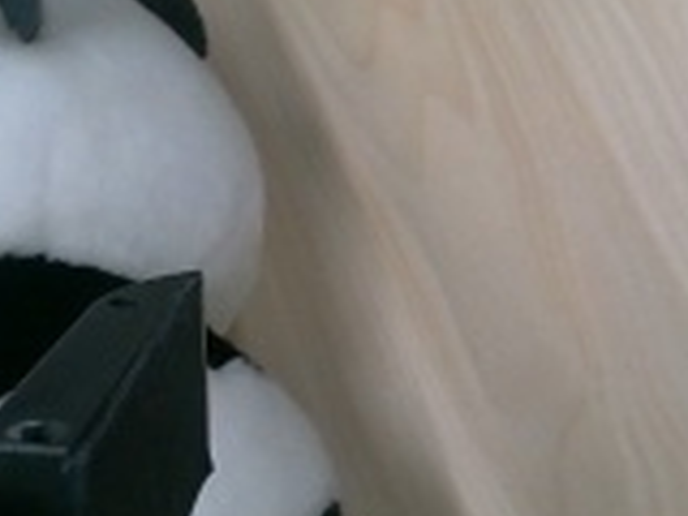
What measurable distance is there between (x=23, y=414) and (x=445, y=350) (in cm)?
19.3

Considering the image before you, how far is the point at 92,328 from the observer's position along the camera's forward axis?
88mm

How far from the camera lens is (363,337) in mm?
262

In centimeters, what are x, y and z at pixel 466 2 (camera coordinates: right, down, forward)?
(3.9, -8.1, 29.4)

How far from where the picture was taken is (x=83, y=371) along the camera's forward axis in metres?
0.079

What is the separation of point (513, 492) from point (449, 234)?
74mm

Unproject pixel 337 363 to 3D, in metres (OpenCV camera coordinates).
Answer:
(-0.001, 0.029, 0.261)

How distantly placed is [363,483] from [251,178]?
8.7 centimetres

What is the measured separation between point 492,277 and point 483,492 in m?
0.059

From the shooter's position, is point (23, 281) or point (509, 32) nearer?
point (23, 281)

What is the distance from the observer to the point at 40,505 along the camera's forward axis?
67 mm

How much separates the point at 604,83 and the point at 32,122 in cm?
16.8

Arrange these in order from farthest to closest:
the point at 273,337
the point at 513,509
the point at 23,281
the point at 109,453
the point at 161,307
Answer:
the point at 273,337 → the point at 513,509 → the point at 23,281 → the point at 161,307 → the point at 109,453

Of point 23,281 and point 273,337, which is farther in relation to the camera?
point 273,337

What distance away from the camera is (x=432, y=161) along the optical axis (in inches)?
10.90

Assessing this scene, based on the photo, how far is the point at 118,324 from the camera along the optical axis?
0.292 ft

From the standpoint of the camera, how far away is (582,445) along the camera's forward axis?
242mm

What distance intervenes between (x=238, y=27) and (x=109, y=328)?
0.232 m

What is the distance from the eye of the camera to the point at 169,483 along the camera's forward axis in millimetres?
86

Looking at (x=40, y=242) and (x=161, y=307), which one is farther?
(x=40, y=242)

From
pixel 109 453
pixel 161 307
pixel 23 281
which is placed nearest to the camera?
pixel 109 453

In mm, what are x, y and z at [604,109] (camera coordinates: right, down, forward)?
(77, -44, 273)

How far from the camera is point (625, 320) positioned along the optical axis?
0.251m
